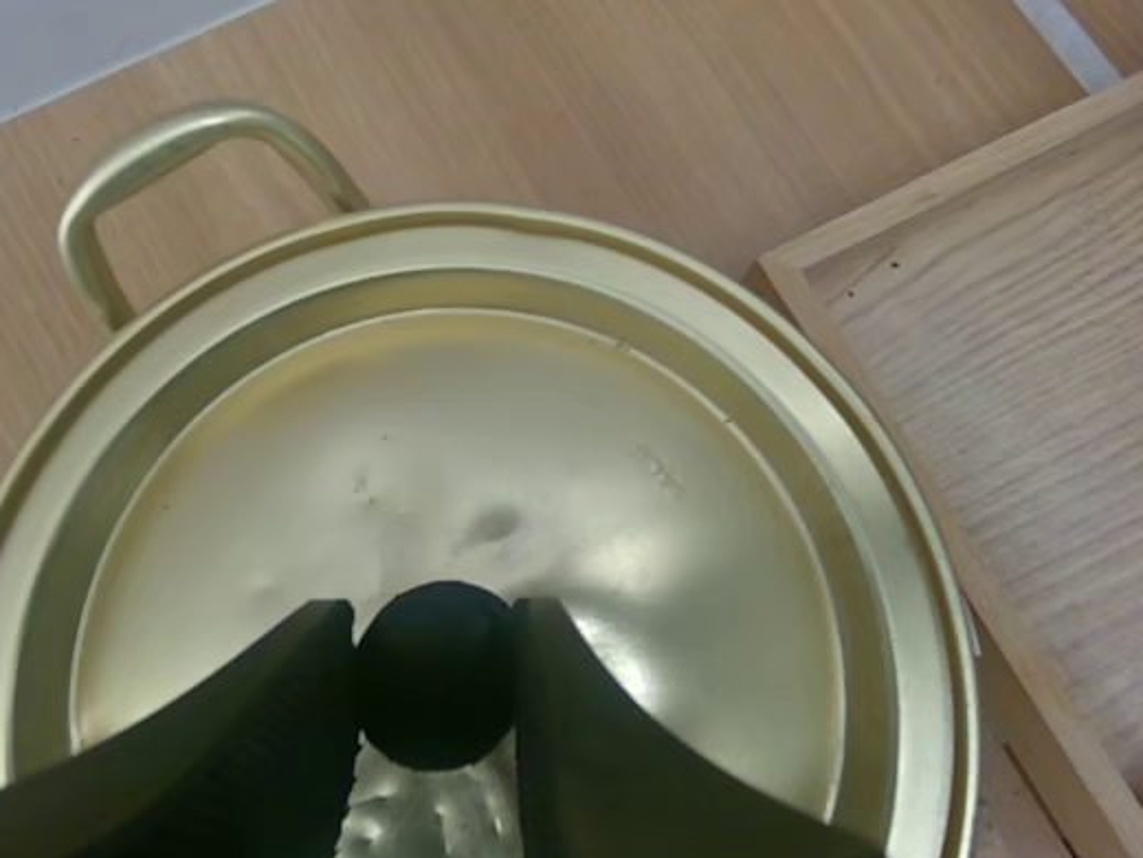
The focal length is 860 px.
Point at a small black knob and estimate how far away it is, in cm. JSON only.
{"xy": [438, 683], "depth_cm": 11.8}
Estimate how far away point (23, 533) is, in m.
0.151
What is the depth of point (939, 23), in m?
0.254
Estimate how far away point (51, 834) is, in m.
0.060
